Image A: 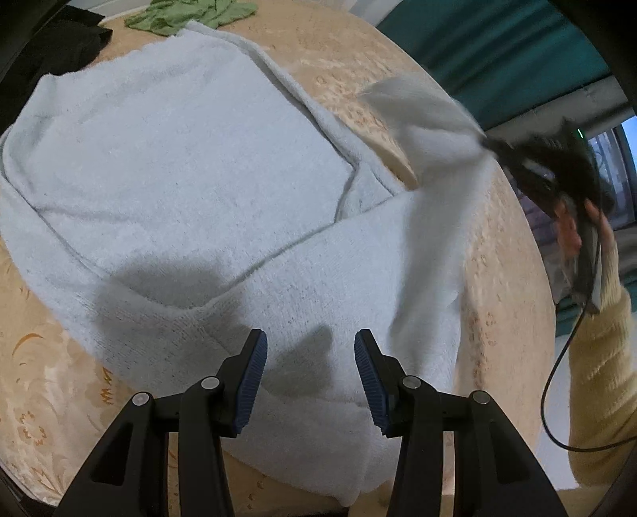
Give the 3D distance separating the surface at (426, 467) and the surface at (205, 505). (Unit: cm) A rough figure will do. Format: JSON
{"answer_cm": 4}

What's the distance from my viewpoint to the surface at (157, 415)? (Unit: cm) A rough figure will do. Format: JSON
{"answer_cm": 6}

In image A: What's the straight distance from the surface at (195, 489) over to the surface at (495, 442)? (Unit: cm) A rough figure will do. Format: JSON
{"answer_cm": 7}

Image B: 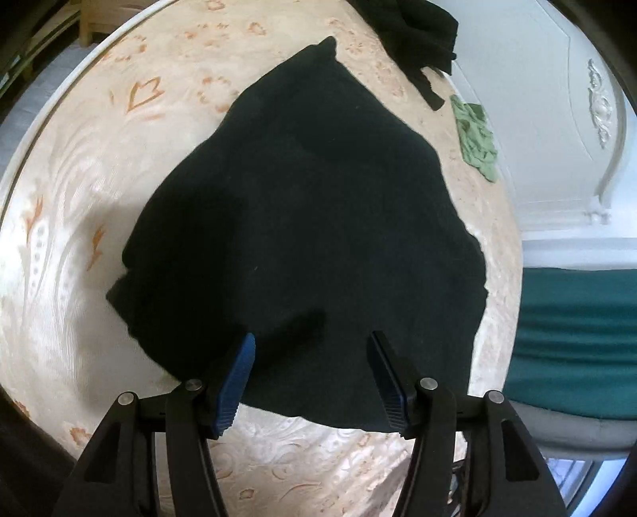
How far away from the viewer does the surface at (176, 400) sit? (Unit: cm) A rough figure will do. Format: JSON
{"answer_cm": 7}

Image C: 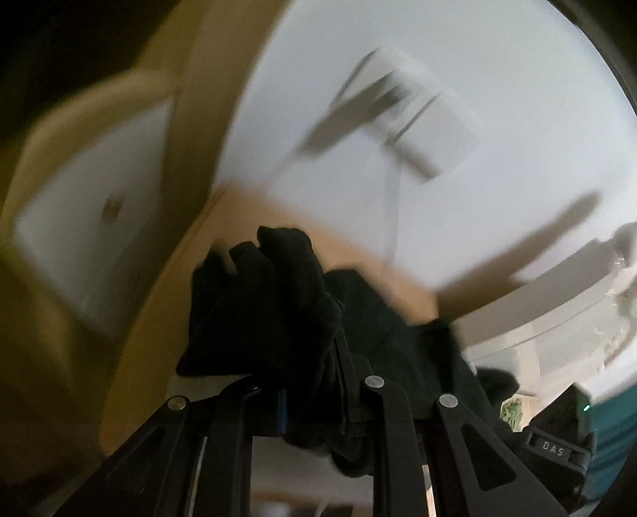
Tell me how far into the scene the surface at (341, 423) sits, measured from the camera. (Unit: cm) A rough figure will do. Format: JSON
{"answer_cm": 7}

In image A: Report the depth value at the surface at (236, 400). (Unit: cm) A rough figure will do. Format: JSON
{"answer_cm": 7}

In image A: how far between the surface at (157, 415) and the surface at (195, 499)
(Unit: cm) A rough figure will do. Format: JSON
{"answer_cm": 3}

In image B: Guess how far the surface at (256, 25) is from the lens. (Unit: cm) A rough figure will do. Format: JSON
{"answer_cm": 18}

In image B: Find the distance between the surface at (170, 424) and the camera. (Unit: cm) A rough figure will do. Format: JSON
{"answer_cm": 6}

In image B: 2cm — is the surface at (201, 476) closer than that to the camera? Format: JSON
{"answer": false}

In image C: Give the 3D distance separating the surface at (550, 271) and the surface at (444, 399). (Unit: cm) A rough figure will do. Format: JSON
{"answer_cm": 46}

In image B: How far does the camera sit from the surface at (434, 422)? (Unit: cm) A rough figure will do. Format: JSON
{"answer_cm": 6}

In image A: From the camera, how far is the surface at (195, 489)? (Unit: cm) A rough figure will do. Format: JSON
{"answer_cm": 4}

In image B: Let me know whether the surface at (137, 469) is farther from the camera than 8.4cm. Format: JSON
{"answer": false}

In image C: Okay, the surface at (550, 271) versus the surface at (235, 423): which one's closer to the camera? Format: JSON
{"answer": "surface at (235, 423)"}

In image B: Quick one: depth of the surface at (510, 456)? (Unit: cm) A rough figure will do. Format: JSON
{"answer_cm": 5}

